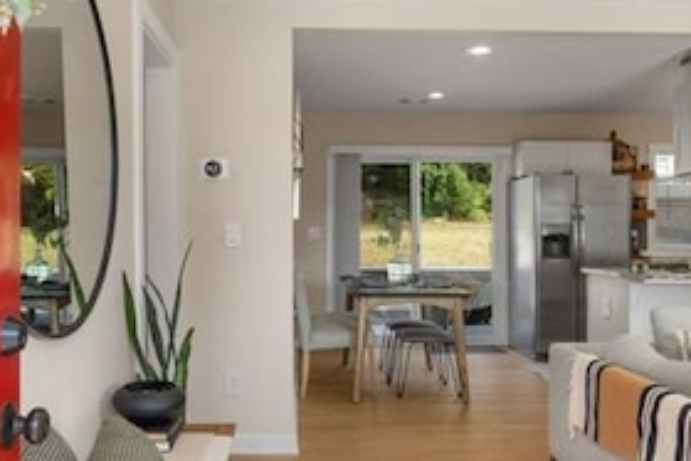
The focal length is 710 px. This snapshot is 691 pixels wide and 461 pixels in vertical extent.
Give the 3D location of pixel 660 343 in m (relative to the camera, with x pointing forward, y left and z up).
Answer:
(3.26, -1.42, -0.52)

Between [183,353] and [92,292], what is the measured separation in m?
0.56

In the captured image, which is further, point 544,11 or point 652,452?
point 544,11

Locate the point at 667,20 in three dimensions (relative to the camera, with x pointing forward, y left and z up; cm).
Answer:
(374, -166, 108)

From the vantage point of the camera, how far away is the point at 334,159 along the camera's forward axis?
22.8 feet

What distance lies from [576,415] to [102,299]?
1793mm

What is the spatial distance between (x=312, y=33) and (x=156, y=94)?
910 mm

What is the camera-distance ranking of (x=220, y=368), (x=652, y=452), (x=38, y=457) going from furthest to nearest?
(x=220, y=368) > (x=652, y=452) > (x=38, y=457)

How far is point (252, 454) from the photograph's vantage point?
11.5ft

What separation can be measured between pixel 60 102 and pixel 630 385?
1943 millimetres

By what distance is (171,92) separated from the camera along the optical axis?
11.2 ft

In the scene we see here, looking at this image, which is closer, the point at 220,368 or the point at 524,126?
the point at 220,368

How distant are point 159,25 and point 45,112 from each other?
1.38 metres

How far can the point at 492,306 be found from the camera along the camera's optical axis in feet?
23.5

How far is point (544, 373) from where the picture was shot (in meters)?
5.62

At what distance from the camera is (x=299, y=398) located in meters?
4.69

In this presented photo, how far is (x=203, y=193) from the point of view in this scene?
3.55 m

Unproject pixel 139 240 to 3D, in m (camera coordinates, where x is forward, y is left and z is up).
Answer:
(2.48, 0.74, -0.04)

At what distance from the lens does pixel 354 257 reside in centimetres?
707

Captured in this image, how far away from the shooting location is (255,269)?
3582mm

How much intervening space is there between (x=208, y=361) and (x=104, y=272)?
1.53 m

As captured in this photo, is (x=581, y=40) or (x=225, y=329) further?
(x=581, y=40)

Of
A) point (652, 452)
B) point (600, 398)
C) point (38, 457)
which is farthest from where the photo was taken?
point (600, 398)
